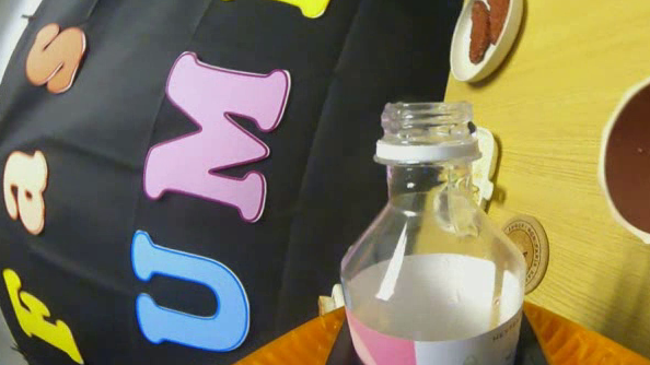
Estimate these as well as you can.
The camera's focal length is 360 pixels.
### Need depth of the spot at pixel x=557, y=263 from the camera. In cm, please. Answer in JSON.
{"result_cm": 30.1}

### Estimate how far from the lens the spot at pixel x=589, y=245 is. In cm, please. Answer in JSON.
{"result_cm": 26.3}

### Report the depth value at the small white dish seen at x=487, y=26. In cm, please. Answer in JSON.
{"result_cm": 53.1}

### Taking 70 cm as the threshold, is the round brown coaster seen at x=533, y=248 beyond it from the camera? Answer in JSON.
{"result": false}

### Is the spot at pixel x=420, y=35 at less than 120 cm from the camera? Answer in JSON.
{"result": true}

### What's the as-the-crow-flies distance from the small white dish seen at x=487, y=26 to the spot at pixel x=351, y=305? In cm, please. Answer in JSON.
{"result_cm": 61.7}

